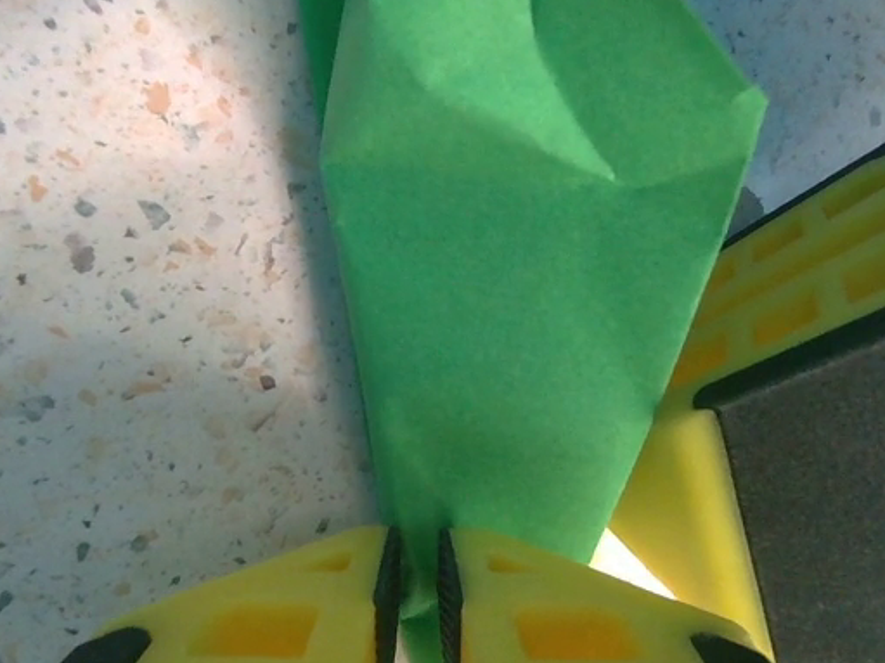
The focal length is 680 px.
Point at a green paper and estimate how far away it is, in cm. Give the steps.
Position in the image: (539, 127)
Edges: (351, 315), (716, 252)
Span in pixels = sqrt((716 - 351)**2 + (315 - 252)**2) = 370 px
Real span ~ 4.7 cm
Distance from the camera = focal length * real span / span in pixels = 680 * 4.7 / 370 = 8.6 cm
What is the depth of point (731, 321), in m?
0.086
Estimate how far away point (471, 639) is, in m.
0.063
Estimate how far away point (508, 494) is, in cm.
9.4
